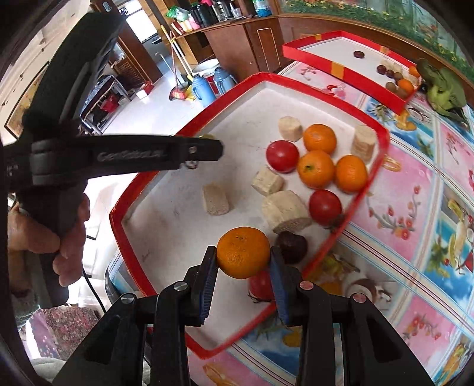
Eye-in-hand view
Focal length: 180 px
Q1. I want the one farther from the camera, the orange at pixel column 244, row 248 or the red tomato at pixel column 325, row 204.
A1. The red tomato.

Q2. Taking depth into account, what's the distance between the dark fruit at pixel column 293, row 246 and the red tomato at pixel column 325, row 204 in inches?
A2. 1.7 in.

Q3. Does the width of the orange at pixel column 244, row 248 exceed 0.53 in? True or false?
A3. True.

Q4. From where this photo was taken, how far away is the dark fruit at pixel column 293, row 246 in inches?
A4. 5.4 in.

